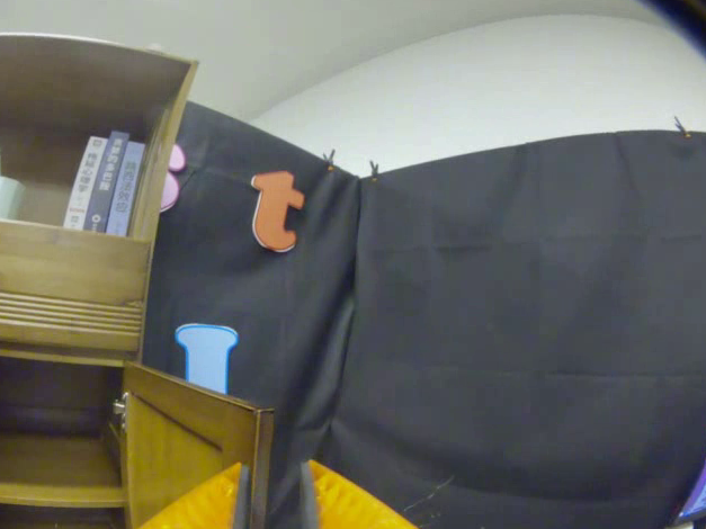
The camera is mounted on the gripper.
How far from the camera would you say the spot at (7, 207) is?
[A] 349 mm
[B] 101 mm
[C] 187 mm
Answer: [A] 349 mm
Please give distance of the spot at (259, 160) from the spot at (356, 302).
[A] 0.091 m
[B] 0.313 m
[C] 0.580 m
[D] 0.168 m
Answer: [C] 0.580 m
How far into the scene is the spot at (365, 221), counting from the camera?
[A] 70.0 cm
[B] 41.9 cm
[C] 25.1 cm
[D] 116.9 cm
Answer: [D] 116.9 cm
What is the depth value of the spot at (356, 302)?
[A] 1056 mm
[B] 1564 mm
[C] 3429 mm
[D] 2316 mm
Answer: [A] 1056 mm
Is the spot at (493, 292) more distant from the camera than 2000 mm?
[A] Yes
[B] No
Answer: [B] No
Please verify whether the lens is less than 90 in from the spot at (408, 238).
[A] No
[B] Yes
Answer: [B] Yes
